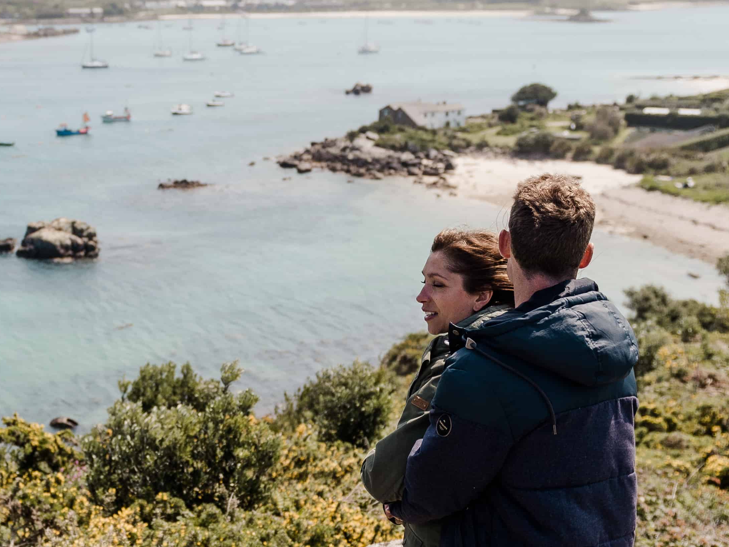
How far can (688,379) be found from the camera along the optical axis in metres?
24.2

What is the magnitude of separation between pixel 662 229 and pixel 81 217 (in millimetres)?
34409

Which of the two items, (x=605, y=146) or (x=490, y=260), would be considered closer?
(x=490, y=260)

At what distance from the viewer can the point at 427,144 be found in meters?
82.1

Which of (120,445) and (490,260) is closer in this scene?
(490,260)

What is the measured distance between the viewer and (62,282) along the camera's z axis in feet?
140

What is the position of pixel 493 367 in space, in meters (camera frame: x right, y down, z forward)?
(0.37, 0.30, 3.00)

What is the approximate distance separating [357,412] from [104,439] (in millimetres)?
6922

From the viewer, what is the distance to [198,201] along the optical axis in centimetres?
6213

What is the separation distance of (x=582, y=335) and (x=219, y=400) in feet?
34.7

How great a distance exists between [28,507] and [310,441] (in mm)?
4907

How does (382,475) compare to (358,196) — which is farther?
(358,196)

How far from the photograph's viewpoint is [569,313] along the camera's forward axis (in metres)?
3.07

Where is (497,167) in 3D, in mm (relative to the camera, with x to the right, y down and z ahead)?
(9557, -7848, 78114)

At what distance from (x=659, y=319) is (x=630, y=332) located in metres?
32.8

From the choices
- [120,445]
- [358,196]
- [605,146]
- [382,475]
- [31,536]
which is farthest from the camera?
[605,146]

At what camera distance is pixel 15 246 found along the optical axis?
156 ft

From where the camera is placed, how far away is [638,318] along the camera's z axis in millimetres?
34026

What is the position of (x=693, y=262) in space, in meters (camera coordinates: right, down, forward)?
(16.29, -0.27, 53.43)

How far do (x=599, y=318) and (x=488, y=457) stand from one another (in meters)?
0.57

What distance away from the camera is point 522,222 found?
3.15 m

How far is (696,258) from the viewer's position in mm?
54265

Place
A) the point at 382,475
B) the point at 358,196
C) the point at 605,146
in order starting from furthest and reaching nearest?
the point at 605,146 → the point at 358,196 → the point at 382,475
